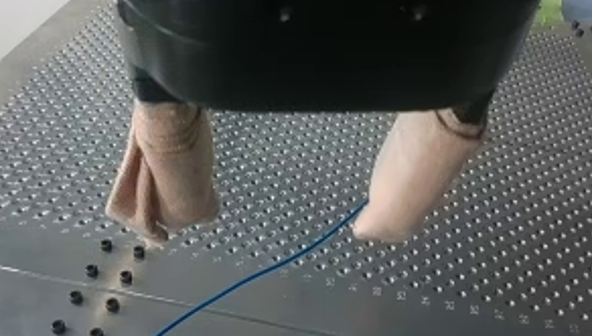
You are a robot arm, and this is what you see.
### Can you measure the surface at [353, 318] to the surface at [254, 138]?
~10.3 inches

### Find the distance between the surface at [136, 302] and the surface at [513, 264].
~13.1 inches

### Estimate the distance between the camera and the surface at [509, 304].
~20.9 inches

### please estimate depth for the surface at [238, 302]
~19.5 inches

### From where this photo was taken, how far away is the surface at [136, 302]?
~19.0 inches

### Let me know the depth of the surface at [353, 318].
~19.5 inches

